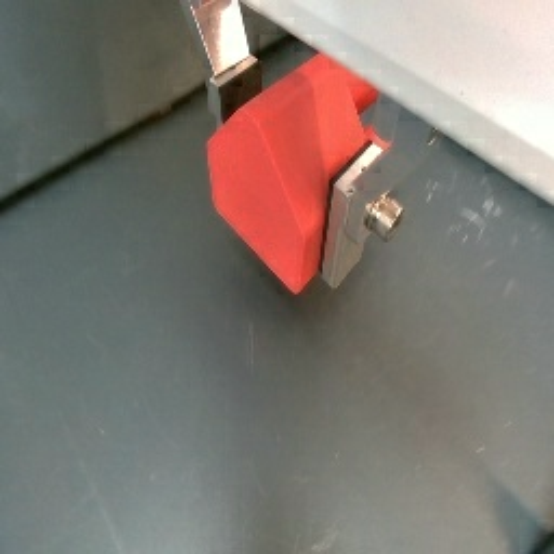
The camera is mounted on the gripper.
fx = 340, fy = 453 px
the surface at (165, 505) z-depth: 12 centimeters
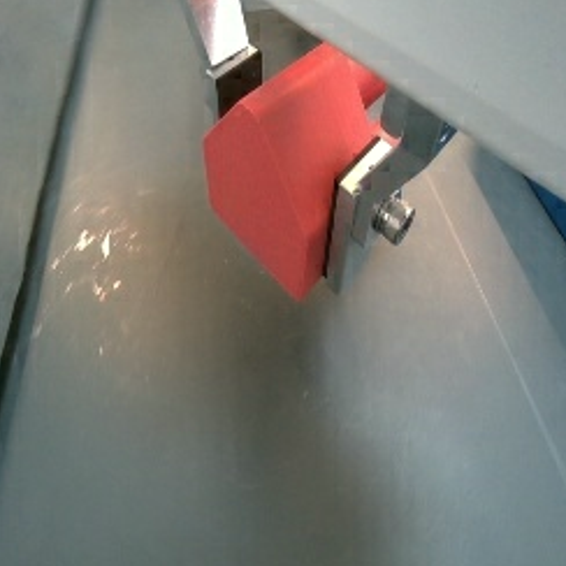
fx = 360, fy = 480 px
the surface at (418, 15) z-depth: 6 centimeters
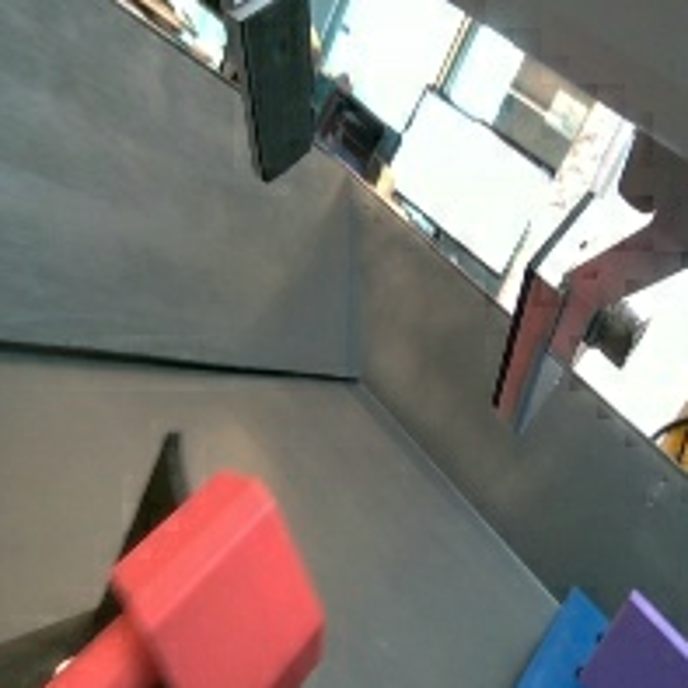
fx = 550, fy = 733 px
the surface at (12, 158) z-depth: 33 centimeters
